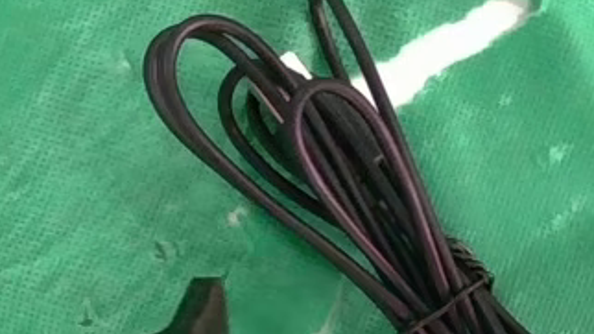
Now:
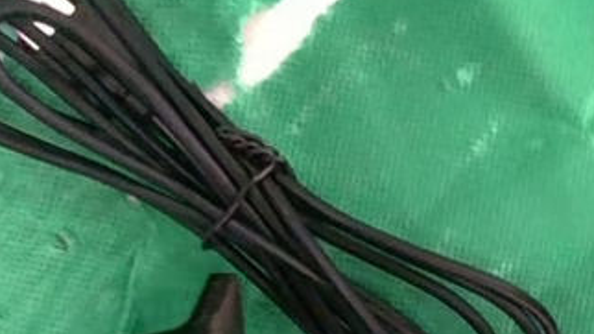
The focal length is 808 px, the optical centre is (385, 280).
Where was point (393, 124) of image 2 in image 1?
[485, 189]
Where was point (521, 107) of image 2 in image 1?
out of view
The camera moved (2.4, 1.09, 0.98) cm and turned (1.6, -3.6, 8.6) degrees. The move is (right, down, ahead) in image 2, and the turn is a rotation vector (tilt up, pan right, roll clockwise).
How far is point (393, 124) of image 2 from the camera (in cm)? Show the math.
In image 1: (485, 189)
Lens distortion: small
Corrected for the turn = (485, 189) rotated by (-1.6, 3.6, -8.6) degrees = (523, 193)
Shift in x = 523 − 393 = 130 px
Pixels from centre = 523 − 385 = 138 px
Depth = (focal length × move right − pixels from centre × move ahead) / shift = (808 × 2.4 − 138 × 0.98) / 130 = (1939.2 − 135.24) / 130 = 1803.96 / 130 = 13.9 cm
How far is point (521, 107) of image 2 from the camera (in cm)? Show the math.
In image 1: out of view, so can't triangulate
Depth ≈ 14.0 cm
